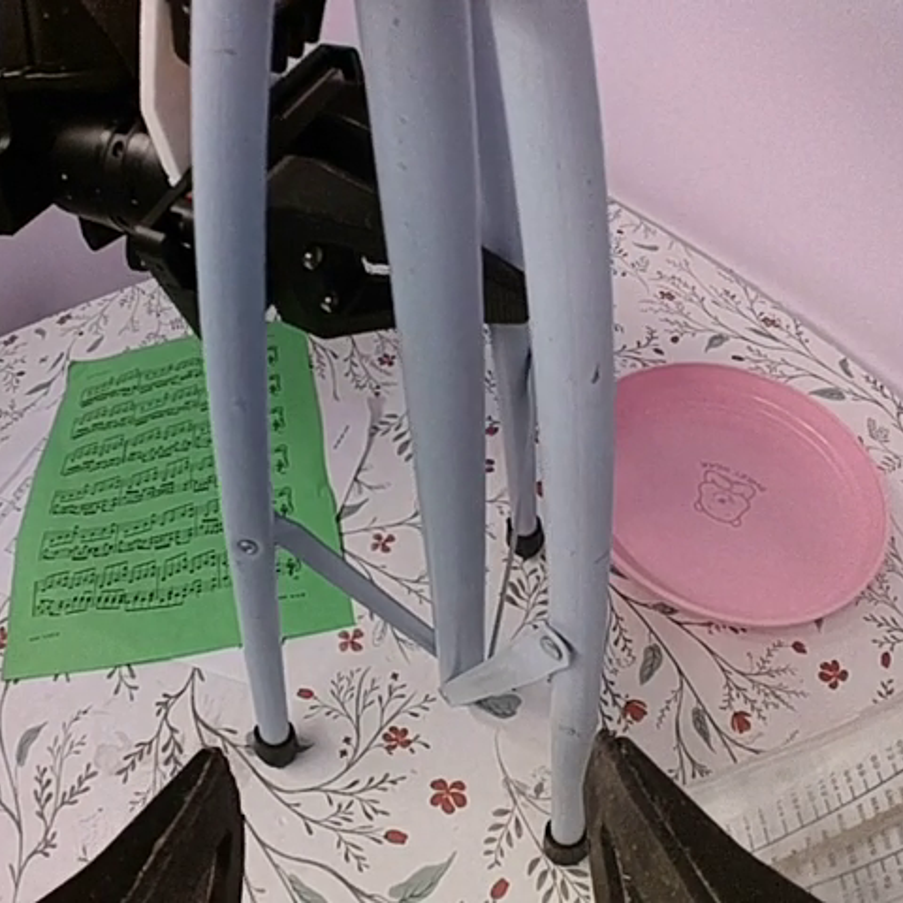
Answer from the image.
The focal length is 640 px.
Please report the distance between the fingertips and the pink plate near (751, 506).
about 31.6 cm
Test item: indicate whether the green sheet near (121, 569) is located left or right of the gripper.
left
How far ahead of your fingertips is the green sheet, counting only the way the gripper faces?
about 22.5 cm
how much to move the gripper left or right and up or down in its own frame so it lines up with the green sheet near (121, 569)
left by 16.8 cm; down by 12.6 cm
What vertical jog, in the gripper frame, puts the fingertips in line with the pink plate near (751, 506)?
down by 8.7 cm
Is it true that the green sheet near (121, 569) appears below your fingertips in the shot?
no
